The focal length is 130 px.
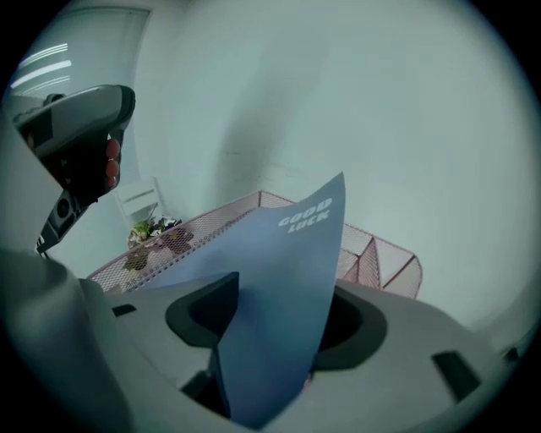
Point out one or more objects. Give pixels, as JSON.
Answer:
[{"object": "notebook", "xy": [297, 254]}, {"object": "organizer", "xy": [380, 254]}]

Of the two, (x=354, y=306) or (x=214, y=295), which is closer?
(x=354, y=306)

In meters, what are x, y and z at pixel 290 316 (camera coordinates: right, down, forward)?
(0.013, 0.065, 0.067)

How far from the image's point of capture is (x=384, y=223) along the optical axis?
0.338 m

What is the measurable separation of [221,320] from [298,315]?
54 millimetres

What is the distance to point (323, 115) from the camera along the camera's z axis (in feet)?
0.976

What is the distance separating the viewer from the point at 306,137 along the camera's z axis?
13.73 inches

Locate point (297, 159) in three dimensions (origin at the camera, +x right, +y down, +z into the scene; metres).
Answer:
(0.087, -0.173, 0.390)

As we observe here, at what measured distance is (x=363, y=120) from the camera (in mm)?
254

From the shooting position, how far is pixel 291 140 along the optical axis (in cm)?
37.3

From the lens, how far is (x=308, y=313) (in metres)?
0.061

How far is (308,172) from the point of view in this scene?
391 mm

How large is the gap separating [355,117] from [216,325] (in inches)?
18.58

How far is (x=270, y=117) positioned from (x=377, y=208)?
45.3 centimetres

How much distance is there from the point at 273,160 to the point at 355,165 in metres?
0.263

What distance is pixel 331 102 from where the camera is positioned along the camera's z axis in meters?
0.269

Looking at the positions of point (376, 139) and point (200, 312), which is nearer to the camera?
point (200, 312)

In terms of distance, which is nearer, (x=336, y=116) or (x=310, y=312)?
(x=310, y=312)
